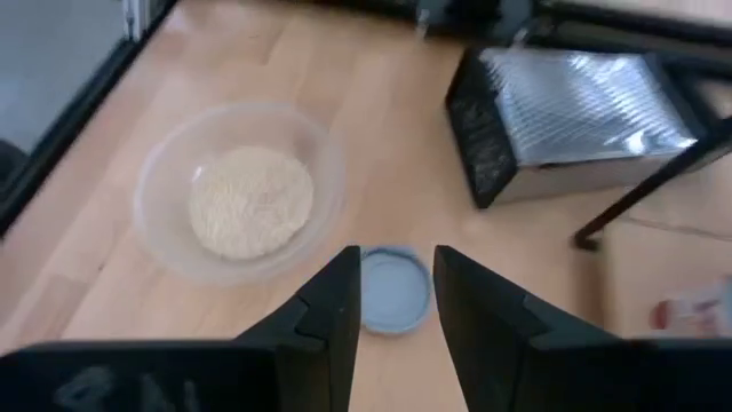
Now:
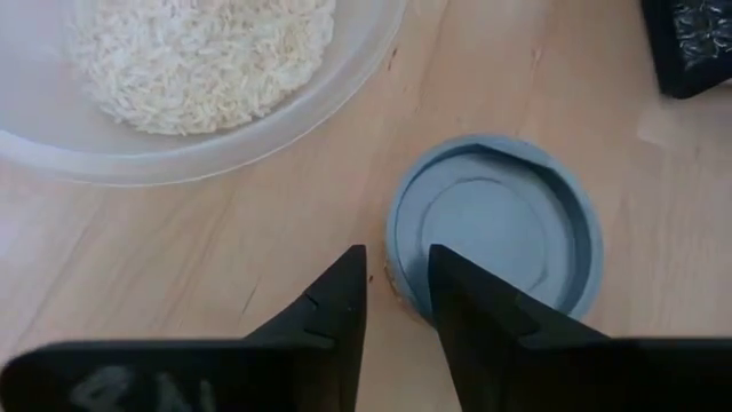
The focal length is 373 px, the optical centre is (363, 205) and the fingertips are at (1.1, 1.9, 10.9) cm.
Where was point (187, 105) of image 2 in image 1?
[249, 244]
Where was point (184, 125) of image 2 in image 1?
[249, 253]
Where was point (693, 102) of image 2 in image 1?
[493, 211]
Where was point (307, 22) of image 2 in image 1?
[301, 199]
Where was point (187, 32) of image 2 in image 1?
[245, 210]
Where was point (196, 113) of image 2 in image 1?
[254, 247]
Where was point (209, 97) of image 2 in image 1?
[259, 239]
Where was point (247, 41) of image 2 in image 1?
[273, 210]
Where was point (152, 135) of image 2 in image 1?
[235, 260]
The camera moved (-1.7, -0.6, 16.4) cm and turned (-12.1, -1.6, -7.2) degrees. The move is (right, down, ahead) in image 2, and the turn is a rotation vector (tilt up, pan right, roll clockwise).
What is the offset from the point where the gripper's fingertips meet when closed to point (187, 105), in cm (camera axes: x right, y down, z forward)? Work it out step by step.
In image 1: (249, 244)
Lens distortion: small
Corrected for the turn = (249, 244) rotated by (12.1, 1.6, 7.2) degrees = (261, 151)
Shift in x = 261 − 187 = 74 px
Pixels from centre = 261 − 363 = -102 px
Depth = (focal length × move right − pixels from centre × move ahead) / shift = (373 × (-1.7) − (-102) × 16.4) / 74 = (-634.1 − (-1672.8)) / 74 = 1038.7 / 74 = 14.0 cm
Right of the camera = (x − centre x) × depth / focal length = (187 − 363) × 14.0 / 373 = -6.6 cm
Down from the camera = (y − centre y) × depth / focal length = (105 − 205) × 14.0 / 373 = -3.8 cm
Offset = (right, down, depth) − fingertips = (-6.6, -3.8, 14.0) − (1.1, 1.9, 10.9) = (-7.7, -5.7, 3.1) cm
Between the fingers? no
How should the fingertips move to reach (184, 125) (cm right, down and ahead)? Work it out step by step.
In image 1: (249, 253)
Lens distortion: small
Corrected for the turn = (249, 253) rotated by (12.1, 1.6, 7.2) degrees = (260, 160)
Shift in x = 260 − 184 = 76 px
Pixels from centre = 260 − 363 = -103 px
Depth = (focal length × move right − pixels from centre × move ahead) / shift = (373 × (-1.7) − (-103) × 16.4) / 76 = (-634.1 − (-1689.2)) / 76 = 1055.1 / 76 = 13.9 cm
Right of the camera = (x − centre x) × depth / focal length = (184 − 363) × 13.9 / 373 = -6.7 cm
Down from the camera = (y − centre y) × depth / focal length = (125 − 205) × 13.9 / 373 = -3.0 cm
Offset = (right, down, depth) − fingertips = (-6.7, -3.0, 13.9) − (1.1, 1.9, 10.9) = (-7.8, -4.9, 3.0) cm
Between the fingers? no
